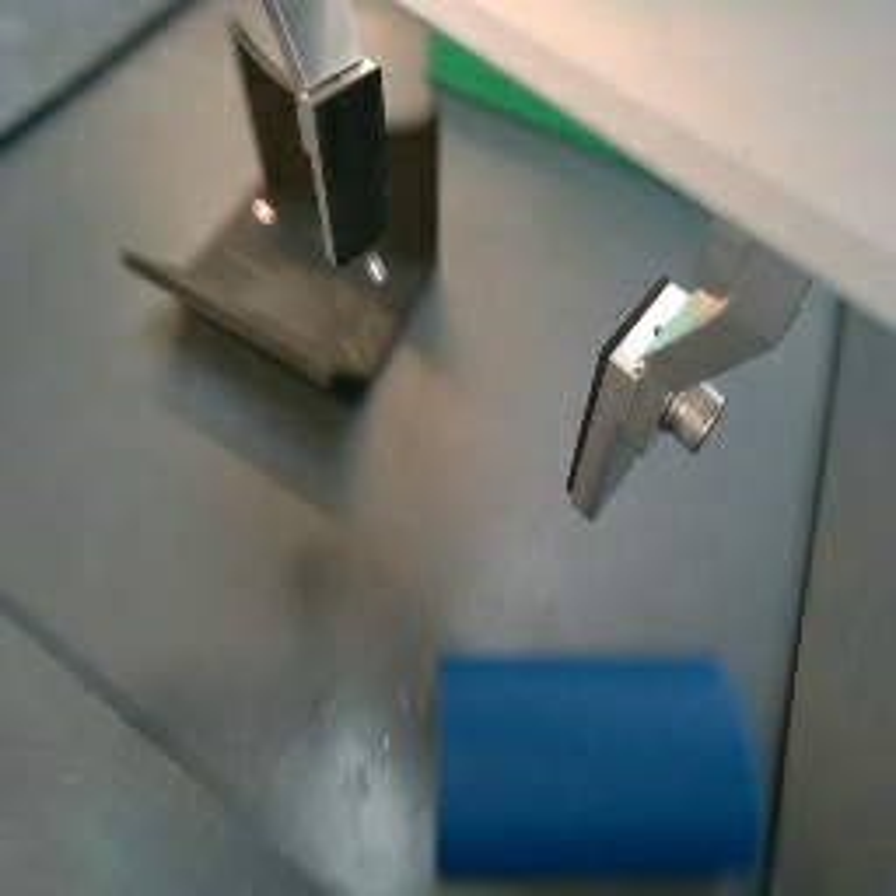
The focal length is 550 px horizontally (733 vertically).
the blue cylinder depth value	6.6 inches.
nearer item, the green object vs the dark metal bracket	The dark metal bracket.
